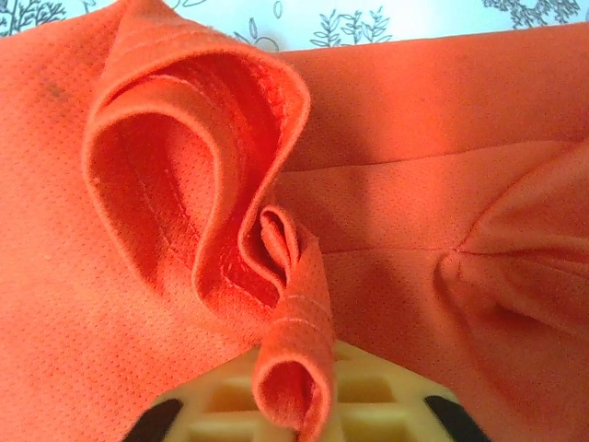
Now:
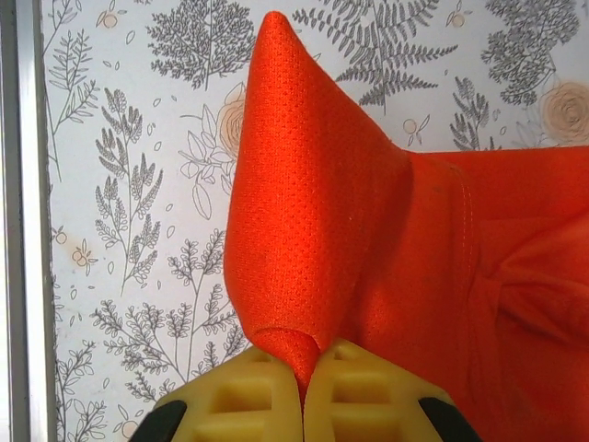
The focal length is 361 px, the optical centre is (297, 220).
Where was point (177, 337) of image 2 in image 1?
out of view
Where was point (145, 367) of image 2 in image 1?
out of view
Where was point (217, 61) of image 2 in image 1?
out of view
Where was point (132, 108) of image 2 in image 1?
out of view
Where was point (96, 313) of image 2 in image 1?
out of view
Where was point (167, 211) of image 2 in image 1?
out of view
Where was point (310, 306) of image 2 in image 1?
moved
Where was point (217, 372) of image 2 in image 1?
on the gripper
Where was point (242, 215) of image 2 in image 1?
moved
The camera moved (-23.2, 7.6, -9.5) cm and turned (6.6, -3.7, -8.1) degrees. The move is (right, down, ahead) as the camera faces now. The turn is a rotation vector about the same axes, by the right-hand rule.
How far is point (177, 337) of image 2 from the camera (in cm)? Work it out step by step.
In image 1: out of view, so can't triangulate
Depth by eye: about 19.2 cm
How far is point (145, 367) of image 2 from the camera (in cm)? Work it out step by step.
In image 1: out of view, so can't triangulate
Depth by eye: about 19.0 cm
